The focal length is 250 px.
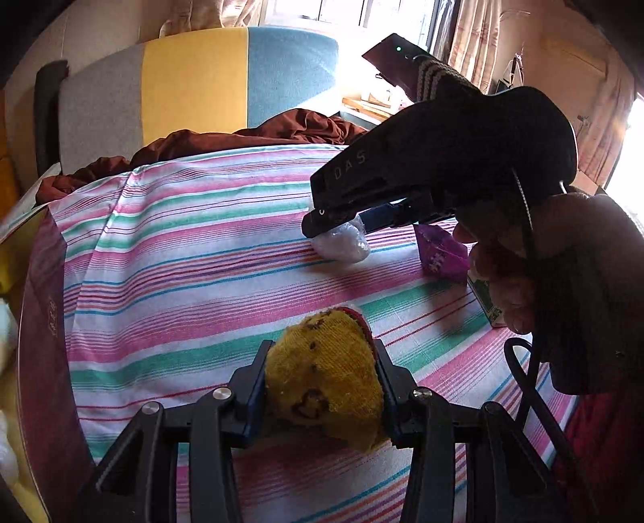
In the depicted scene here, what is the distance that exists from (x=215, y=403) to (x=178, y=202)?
0.731 ft

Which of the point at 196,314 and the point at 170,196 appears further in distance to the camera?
the point at 170,196

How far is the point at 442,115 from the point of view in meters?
0.07

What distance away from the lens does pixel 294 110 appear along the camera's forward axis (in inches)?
19.53

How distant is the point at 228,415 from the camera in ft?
0.22

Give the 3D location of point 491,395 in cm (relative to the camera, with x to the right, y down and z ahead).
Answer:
(11.3, 7.5, 12.2)

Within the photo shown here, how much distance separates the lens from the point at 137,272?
0.15m

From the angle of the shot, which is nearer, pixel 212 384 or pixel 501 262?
pixel 501 262

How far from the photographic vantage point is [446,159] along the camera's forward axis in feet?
0.23

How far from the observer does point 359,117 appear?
29.41 inches

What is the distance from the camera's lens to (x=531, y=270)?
0.07m

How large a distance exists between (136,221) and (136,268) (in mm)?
83

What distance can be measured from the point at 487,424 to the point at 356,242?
0.466ft

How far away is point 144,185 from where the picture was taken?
0.25 m

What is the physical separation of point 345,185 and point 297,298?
0.268ft

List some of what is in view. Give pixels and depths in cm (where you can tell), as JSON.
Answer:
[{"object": "striped bedsheet", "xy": [193, 250], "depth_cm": 17.4}, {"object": "purple packet", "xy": [442, 253], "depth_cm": 16.9}, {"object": "bed", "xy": [262, 133]}]

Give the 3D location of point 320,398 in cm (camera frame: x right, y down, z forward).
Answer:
(0.0, 4.0, 7.8)

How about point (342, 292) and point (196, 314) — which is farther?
point (342, 292)
